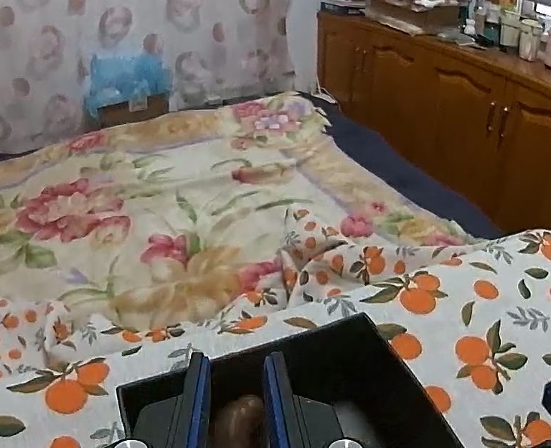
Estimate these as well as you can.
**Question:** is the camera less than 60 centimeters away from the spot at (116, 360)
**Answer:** yep

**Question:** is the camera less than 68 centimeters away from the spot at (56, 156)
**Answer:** nope

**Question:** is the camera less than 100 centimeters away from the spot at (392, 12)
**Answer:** nope

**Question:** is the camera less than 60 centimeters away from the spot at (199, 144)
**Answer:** nope

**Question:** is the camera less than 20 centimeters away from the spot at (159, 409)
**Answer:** yep

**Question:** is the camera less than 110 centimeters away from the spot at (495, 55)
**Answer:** nope

